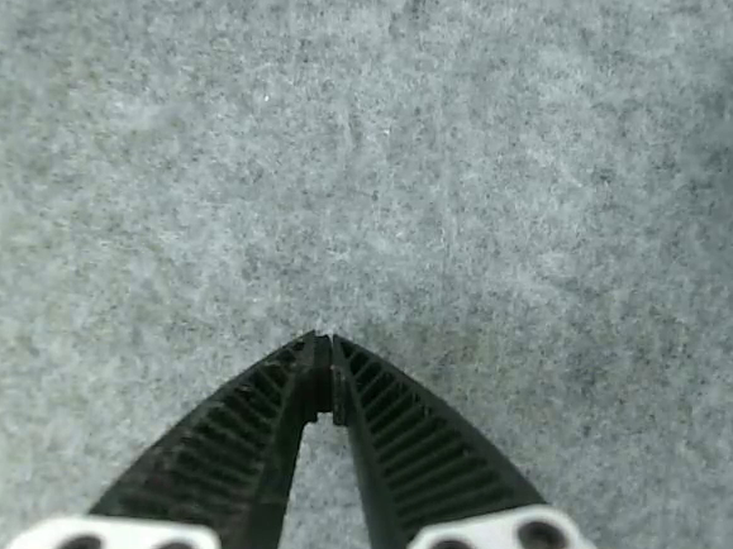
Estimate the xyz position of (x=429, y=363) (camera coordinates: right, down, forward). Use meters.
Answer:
(0.015, 0.022, 0.140)

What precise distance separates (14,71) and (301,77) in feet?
0.229

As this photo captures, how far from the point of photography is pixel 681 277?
0.144 m

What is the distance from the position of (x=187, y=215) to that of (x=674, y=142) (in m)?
0.123

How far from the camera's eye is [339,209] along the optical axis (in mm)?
141

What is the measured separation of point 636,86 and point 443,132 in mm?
51

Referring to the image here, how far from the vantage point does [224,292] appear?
0.457 feet

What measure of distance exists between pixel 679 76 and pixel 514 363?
8.4 centimetres

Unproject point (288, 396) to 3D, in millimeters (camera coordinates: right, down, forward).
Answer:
(-14, 22, 105)

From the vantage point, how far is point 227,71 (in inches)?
5.60

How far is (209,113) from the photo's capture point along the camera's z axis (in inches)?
5.57

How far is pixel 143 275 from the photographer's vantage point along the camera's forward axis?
0.455ft

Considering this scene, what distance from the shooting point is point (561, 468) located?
13.9 cm

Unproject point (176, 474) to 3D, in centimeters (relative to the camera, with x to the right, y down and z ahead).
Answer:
(-2.8, 2.9, 8.5)

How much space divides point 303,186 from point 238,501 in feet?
0.264

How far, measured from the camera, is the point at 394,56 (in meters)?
0.144

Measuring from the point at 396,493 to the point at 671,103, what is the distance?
0.122 m

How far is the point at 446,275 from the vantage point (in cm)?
14.1
